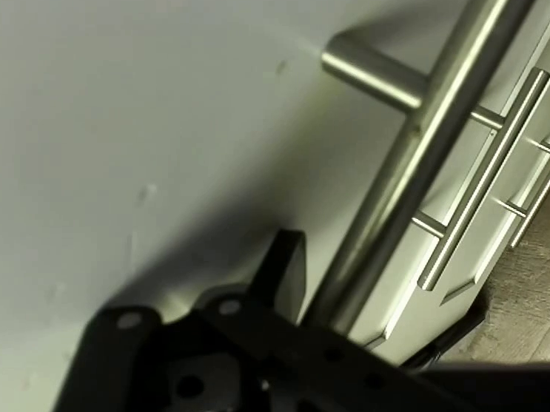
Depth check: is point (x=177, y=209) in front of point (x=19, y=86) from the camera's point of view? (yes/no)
No.

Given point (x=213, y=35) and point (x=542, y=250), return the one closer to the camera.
Point (x=213, y=35).

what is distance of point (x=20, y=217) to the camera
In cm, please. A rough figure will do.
10 centimeters.

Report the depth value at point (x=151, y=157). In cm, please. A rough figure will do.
11 centimeters.

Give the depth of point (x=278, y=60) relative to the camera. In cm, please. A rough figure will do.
12 centimeters.

